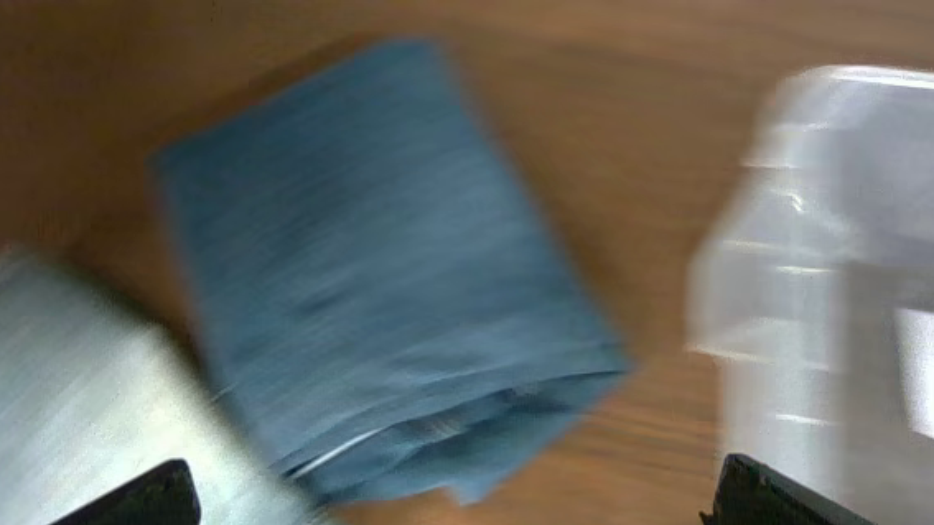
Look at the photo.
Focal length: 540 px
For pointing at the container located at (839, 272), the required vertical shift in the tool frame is down.
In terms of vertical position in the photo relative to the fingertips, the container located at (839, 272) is further up.
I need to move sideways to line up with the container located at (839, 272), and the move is 22.5 centimeters to the right.
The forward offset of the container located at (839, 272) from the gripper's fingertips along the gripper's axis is 22.0 centimeters.
